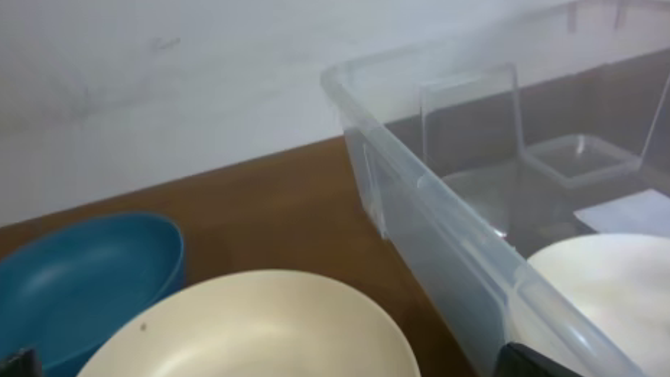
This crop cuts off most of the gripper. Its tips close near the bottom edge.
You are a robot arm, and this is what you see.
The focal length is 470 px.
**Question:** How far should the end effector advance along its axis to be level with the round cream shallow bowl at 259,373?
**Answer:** roughly 16.3 centimetres

